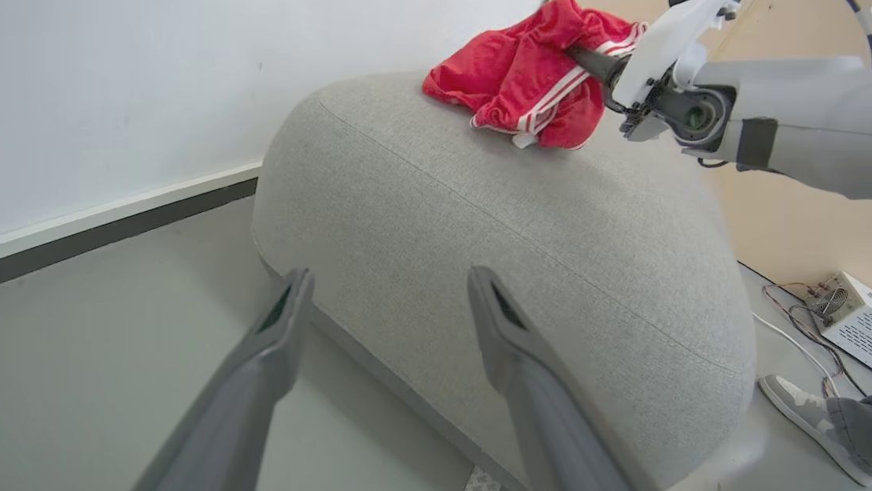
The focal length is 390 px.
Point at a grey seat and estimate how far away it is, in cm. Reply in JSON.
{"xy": [507, 217], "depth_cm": 35.2}
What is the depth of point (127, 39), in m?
0.446
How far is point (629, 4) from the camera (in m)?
1.244
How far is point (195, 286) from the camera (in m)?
0.585
